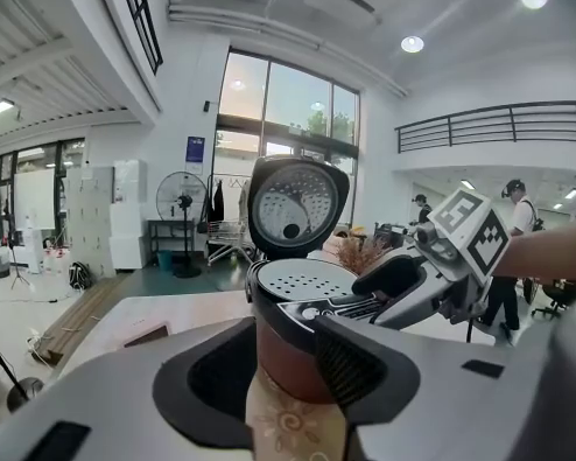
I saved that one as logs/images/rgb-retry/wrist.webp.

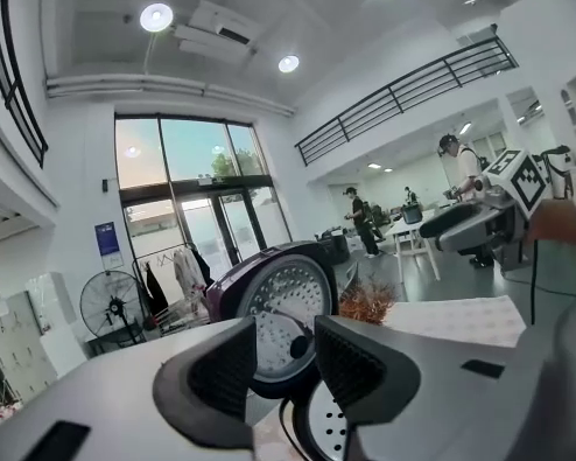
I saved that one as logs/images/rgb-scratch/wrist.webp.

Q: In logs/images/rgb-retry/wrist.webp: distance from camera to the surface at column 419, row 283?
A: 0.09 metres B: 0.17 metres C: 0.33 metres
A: B
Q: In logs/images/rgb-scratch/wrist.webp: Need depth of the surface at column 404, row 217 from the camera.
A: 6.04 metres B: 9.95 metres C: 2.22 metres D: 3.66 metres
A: C
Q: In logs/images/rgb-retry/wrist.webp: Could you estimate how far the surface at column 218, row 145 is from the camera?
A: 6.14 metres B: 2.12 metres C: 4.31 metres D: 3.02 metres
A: D
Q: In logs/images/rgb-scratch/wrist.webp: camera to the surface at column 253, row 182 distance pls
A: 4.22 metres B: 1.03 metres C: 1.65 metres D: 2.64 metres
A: A
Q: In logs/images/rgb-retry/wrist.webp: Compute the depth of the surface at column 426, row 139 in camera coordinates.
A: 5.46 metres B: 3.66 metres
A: B
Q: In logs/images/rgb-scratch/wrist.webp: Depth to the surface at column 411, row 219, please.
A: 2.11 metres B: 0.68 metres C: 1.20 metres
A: A
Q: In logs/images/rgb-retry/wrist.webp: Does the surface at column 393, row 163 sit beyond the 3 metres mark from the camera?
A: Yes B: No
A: A
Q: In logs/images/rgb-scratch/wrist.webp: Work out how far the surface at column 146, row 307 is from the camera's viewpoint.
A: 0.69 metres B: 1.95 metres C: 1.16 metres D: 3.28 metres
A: B
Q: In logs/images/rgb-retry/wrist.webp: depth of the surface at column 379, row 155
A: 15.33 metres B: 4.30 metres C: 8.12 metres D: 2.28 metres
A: B
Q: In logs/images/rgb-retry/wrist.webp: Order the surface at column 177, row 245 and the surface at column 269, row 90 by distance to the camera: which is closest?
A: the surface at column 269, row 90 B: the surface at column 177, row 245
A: B
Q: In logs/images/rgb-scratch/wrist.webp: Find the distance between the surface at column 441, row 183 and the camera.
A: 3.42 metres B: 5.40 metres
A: B
